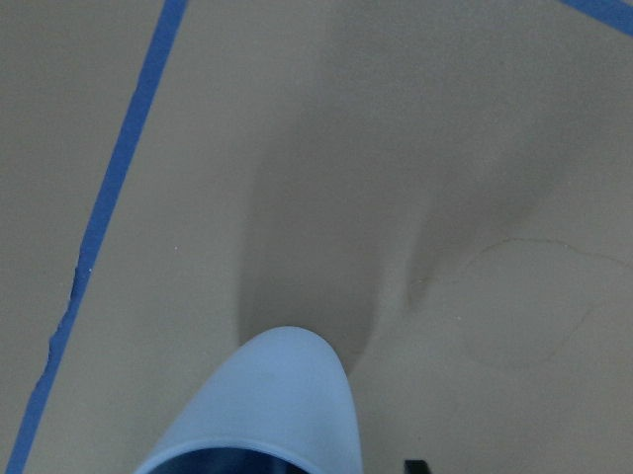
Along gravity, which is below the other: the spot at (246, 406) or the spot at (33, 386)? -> the spot at (33, 386)
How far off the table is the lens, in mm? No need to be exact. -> 213mm
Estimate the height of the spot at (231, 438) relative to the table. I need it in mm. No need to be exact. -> 106mm
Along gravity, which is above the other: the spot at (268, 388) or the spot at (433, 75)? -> the spot at (268, 388)
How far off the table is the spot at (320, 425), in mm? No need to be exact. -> 88mm
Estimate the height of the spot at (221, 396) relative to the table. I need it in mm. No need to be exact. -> 87mm
